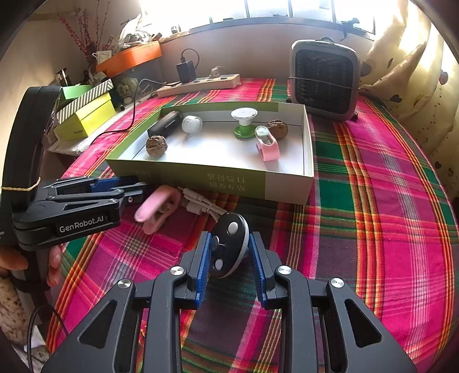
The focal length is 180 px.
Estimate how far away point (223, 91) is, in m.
0.391
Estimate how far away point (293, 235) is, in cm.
13.2
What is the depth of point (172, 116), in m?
0.257
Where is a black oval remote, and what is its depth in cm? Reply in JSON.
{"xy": [228, 248], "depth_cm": 10.8}
